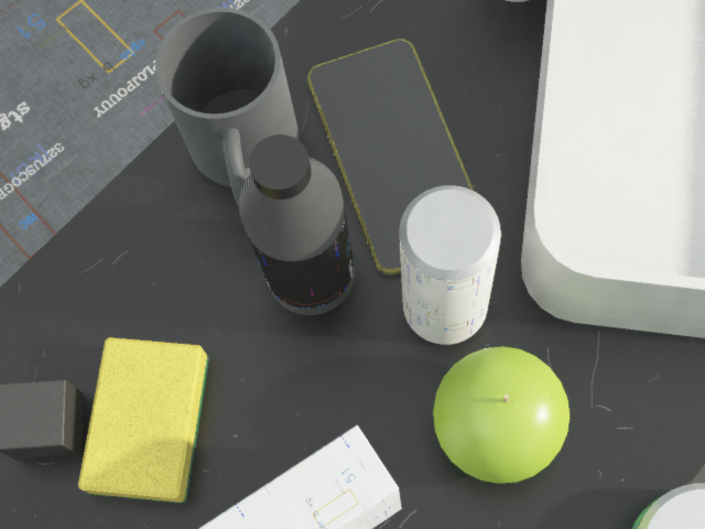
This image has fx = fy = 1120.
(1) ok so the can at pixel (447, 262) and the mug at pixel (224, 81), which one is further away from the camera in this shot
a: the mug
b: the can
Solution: a
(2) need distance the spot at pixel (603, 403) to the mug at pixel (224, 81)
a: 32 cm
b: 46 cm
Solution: a
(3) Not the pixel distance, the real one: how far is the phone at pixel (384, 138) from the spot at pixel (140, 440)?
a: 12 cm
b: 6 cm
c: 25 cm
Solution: c
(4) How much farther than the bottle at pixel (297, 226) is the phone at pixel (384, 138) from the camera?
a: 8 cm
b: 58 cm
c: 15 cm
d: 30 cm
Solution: c
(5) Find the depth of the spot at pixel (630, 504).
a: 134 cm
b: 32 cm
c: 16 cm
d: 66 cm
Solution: d
